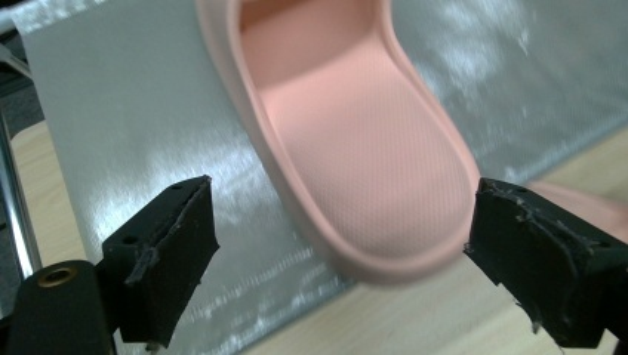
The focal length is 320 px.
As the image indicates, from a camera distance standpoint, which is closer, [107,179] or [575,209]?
[107,179]

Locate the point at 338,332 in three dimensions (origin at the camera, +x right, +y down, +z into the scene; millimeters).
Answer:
(25, 157, 326)

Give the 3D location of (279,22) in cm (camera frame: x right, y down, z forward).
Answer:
(-2.4, -10.7, 22.0)

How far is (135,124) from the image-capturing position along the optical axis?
20.6 cm

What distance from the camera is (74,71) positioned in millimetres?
217

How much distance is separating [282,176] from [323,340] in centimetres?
21.1

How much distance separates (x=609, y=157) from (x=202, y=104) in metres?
0.442

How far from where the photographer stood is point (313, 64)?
0.759 feet

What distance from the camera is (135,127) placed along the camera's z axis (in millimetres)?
205

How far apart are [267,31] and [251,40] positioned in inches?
0.50

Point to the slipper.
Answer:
(356,139)

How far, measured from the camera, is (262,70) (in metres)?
0.223

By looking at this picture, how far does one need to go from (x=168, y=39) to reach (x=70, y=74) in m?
0.069

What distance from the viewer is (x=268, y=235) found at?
0.196 m

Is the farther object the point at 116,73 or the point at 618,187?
the point at 618,187

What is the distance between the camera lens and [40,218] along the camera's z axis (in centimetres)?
36.7

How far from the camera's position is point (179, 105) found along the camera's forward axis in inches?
8.21

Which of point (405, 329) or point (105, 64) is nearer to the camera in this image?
point (105, 64)
